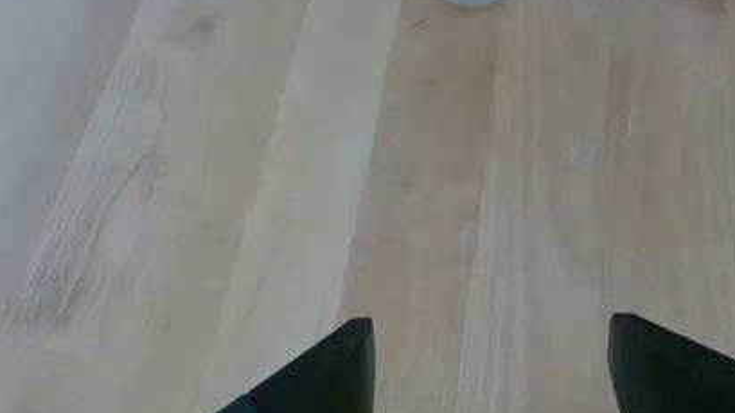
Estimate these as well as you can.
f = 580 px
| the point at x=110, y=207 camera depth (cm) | 26.2 |
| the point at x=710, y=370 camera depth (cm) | 7.4 |
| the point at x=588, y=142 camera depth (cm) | 21.7 |
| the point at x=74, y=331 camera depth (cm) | 23.9 |
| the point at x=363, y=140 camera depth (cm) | 24.4 |
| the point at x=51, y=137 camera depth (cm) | 29.0 |
